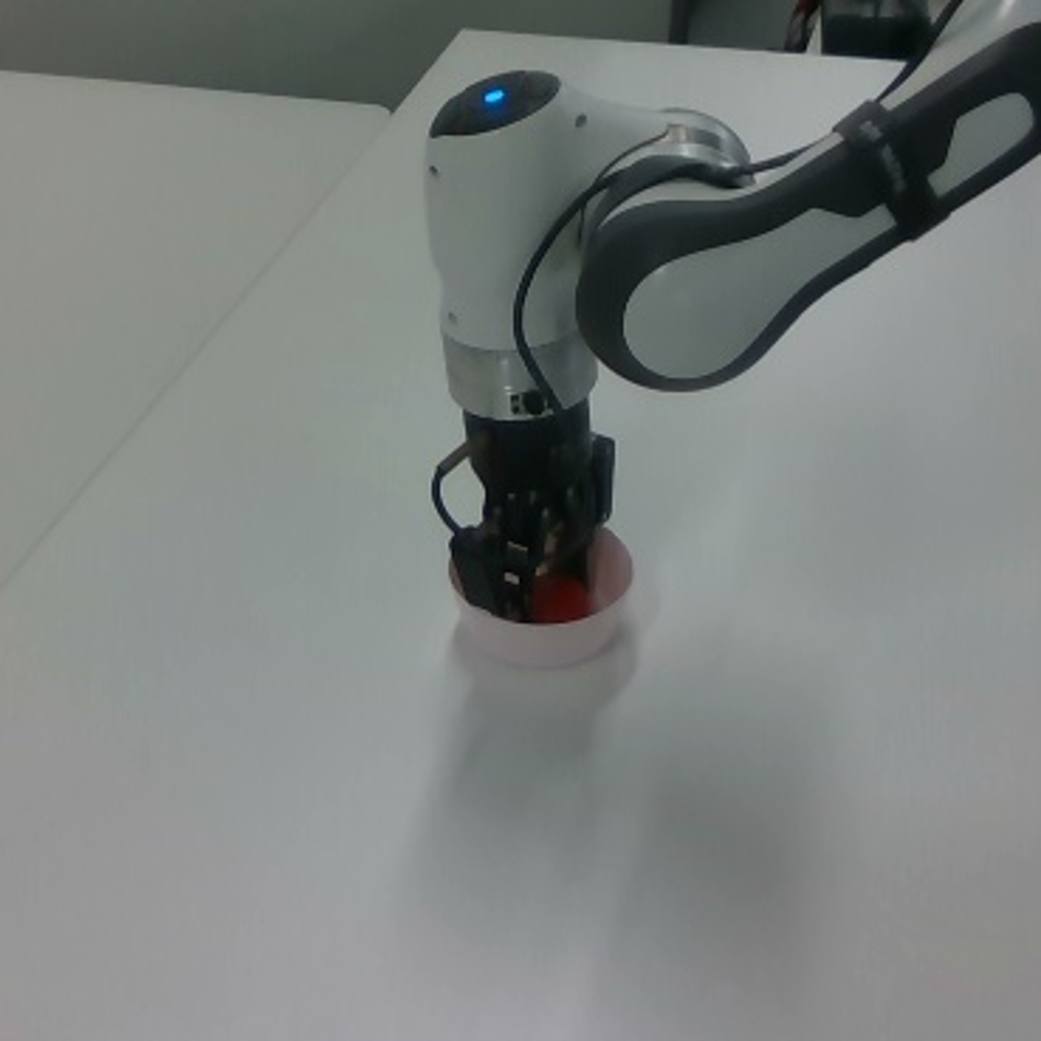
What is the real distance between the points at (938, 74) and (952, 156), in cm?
3.8
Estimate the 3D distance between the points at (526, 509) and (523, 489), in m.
0.026
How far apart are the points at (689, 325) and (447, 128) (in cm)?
16.8
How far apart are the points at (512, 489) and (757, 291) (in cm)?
22.8
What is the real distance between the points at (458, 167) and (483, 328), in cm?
9.3
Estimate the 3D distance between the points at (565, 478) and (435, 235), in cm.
16.8
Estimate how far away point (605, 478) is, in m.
1.074
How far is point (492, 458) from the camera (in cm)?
98.8
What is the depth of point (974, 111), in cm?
77.8
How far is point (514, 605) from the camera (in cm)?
103.8
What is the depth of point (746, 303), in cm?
81.2
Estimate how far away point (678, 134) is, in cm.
88.4
